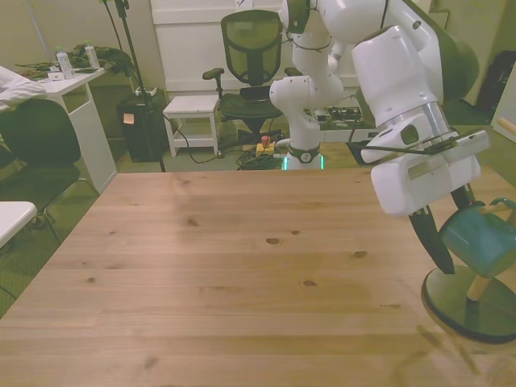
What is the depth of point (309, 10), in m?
0.746
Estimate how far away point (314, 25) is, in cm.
77.9
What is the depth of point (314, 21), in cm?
76.8
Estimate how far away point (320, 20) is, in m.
0.767
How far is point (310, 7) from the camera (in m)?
0.742
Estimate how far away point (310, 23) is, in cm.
77.4
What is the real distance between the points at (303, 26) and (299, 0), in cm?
5.7
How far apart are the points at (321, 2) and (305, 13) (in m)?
0.083
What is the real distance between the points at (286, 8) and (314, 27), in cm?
8.3
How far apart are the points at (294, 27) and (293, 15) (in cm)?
3.0
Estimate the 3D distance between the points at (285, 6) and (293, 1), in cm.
2.9
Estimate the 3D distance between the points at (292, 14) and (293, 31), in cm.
4.7
